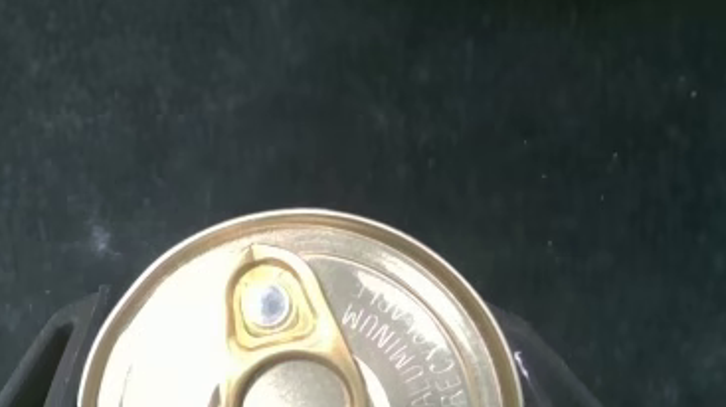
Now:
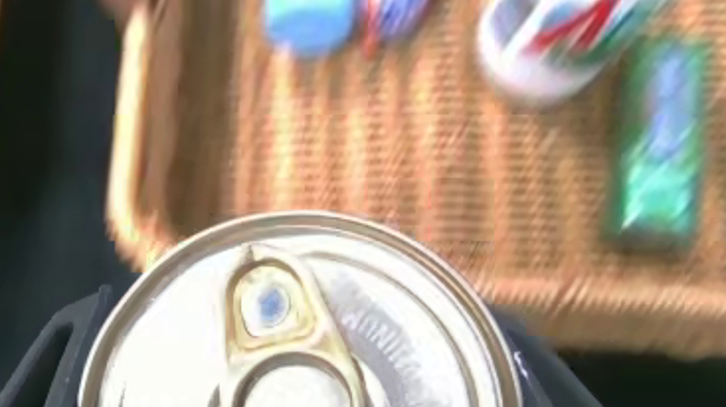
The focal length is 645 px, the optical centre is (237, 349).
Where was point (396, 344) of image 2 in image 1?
moved
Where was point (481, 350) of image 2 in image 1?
moved
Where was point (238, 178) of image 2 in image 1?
out of view
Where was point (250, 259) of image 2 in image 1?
moved
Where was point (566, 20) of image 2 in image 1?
out of view
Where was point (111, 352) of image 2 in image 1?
moved
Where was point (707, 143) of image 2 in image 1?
out of view
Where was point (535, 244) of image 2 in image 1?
out of view
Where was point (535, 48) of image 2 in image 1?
out of view
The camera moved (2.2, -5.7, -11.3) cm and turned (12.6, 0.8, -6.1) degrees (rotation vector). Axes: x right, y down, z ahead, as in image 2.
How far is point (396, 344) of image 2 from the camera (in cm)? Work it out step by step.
In image 1: it moved, so can't triangulate
Depth ~ 10.2 cm
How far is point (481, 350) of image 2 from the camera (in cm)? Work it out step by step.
In image 1: it moved, so can't triangulate
Depth ~ 10.2 cm
